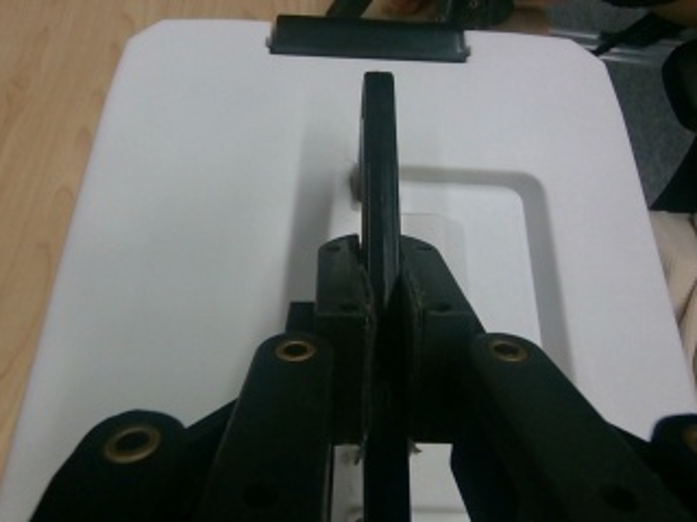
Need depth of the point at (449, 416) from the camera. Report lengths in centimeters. Roughly 8.0 centimeters
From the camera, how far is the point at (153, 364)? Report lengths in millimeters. Roughly 144 millimeters
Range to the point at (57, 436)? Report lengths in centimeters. Roughly 13.4 centimeters
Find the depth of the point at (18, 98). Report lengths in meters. Roughly 0.336 meters
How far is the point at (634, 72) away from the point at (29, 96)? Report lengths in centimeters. Roughly 127.6 centimeters
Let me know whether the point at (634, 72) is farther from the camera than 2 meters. Nope
